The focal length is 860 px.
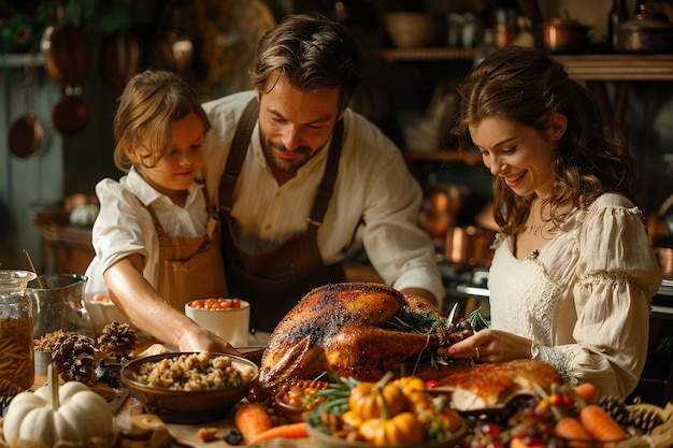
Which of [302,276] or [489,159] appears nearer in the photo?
[489,159]

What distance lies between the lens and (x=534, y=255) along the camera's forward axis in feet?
7.50

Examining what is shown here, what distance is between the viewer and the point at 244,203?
2963 mm

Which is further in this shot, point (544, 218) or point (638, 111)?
point (638, 111)

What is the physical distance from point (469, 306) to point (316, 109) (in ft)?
5.57

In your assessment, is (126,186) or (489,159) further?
(126,186)

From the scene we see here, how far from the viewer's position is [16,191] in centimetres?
511

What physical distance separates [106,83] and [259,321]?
2.47m

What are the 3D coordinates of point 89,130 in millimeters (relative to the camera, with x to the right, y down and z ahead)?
(-1442, -547, 5004)

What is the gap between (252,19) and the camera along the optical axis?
187 inches

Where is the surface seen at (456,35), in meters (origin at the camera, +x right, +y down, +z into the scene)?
(0.67, -1.05, 4.79)

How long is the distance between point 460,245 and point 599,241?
2.45 m

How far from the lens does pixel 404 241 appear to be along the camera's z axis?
3.07 m

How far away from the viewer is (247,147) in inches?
116

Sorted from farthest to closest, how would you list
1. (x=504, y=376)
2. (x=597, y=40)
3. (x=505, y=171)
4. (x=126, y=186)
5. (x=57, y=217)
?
(x=57, y=217)
(x=597, y=40)
(x=126, y=186)
(x=505, y=171)
(x=504, y=376)

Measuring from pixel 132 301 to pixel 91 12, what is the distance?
9.68 feet

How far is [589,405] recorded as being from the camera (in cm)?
162

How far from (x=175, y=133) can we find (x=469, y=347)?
119cm

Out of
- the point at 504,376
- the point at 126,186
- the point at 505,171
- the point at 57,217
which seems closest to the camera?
the point at 504,376

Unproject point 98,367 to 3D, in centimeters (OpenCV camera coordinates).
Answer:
(-60, 36, 216)

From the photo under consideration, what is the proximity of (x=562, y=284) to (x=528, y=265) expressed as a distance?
5.2 inches

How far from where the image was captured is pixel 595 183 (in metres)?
2.18

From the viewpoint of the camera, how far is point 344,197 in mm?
3033
